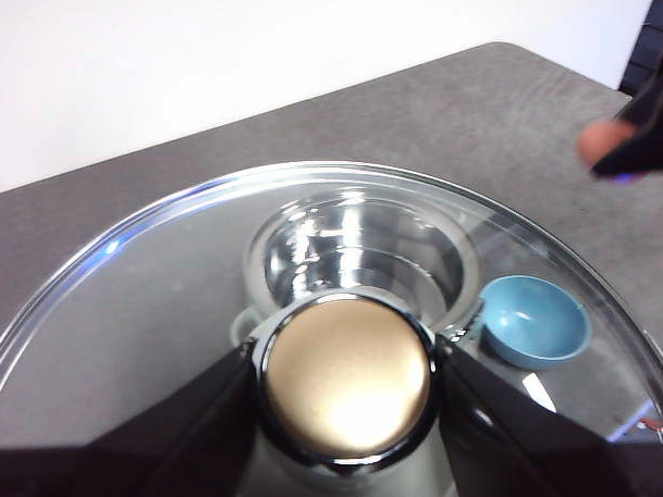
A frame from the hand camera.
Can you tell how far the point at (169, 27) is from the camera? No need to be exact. The point at (169, 27) sits about 777 mm away.
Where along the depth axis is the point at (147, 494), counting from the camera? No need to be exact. Its depth is about 70 mm.
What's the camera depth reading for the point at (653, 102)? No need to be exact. Estimated at 263 mm.
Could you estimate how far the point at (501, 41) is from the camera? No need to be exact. Close to 1178 mm.
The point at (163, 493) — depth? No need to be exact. That's 75 mm.
